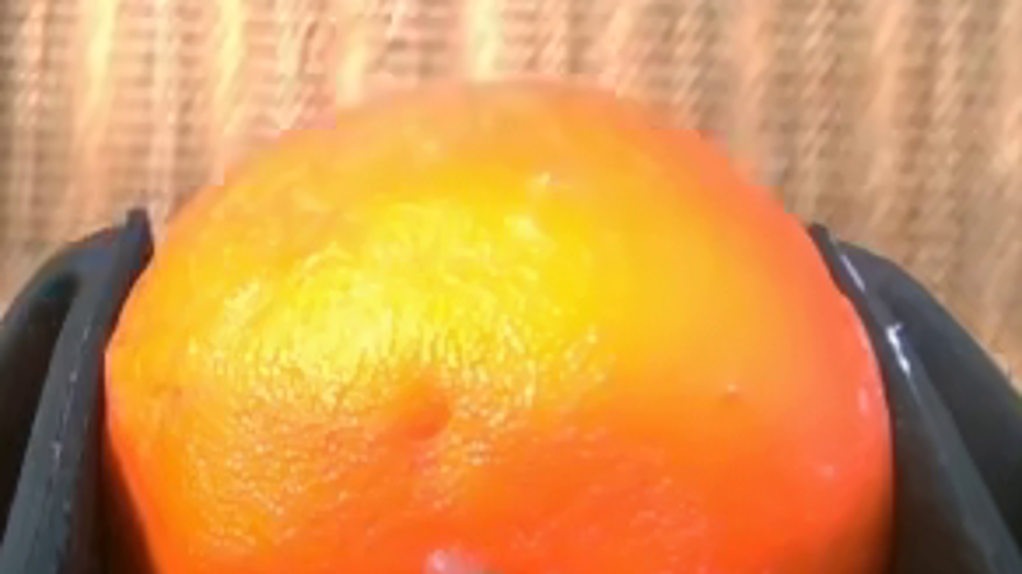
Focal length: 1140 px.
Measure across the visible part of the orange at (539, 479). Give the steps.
True size ≈ 6.3 cm
Endpoints: (117, 479), (887, 479)
Size in pixels = 887 − 117 = 770 px
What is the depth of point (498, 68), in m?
0.253
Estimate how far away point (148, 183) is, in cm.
25.9
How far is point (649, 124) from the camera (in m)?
0.103
